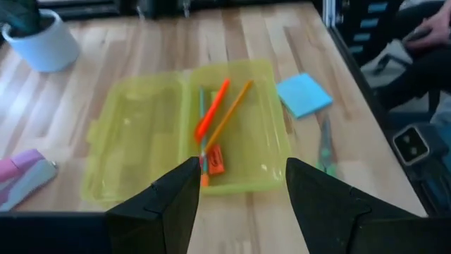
The thin pencil at <227, 118> is located 25.3 cm from the end effector's fingertips.
